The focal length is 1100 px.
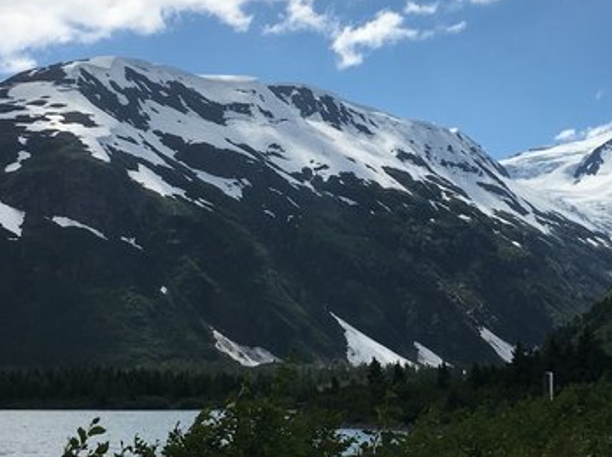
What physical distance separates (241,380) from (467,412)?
8994mm

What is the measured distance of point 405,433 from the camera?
920 centimetres

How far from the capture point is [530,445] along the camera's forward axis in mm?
14351

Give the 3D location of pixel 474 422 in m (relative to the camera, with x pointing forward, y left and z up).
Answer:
(16.12, -2.50, -2.89)

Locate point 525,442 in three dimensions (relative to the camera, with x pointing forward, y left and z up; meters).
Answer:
(15.12, -3.06, -2.99)

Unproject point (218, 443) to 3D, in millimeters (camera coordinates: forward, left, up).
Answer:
(8760, 687, -1715)

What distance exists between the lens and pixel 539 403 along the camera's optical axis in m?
20.8

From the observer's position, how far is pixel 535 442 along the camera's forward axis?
16464 mm

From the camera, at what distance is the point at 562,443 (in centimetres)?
1541

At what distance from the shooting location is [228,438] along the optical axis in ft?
28.9

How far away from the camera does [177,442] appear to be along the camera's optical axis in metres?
8.76

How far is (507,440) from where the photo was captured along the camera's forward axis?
1428cm

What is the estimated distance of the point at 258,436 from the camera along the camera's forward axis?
27.9 feet
